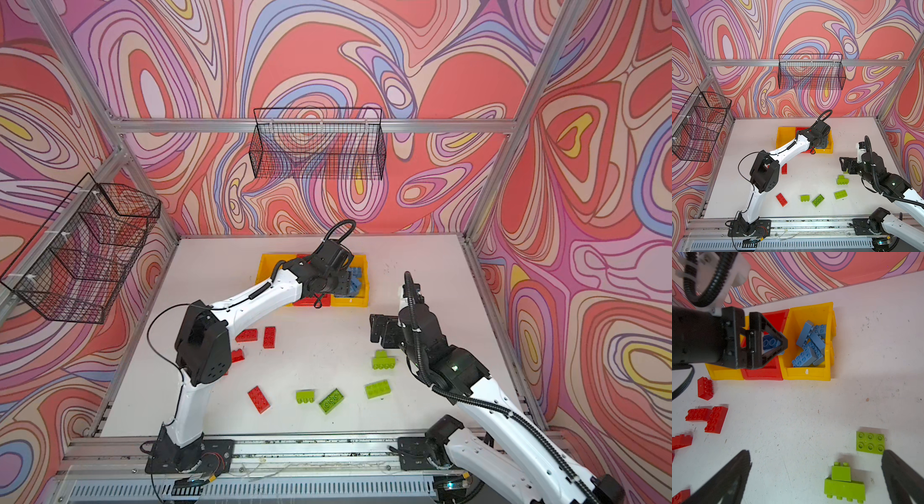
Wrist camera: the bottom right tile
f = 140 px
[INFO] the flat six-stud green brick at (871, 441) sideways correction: Right by 103 millimeters
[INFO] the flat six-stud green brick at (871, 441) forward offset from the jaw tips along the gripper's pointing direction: 114 millimeters
